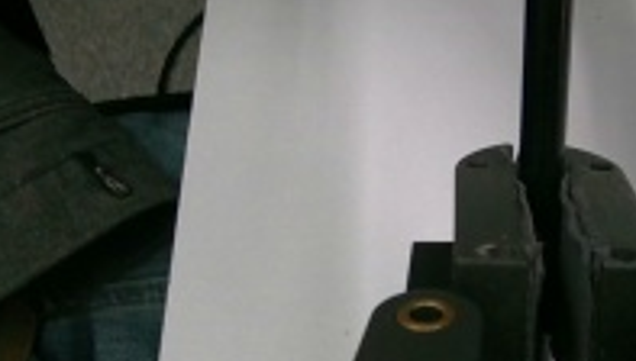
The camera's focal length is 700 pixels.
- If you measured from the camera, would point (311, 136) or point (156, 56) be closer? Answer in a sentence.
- Of the two, point (311, 136) and point (156, 56), the one nearest the camera is point (311, 136).
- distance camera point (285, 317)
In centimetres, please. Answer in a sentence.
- The estimated depth of point (285, 317) from the camera is 18.2 cm.
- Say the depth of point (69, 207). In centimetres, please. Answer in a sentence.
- In this image, the depth of point (69, 207) is roughly 27.0 cm.
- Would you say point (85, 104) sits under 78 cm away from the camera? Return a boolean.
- True
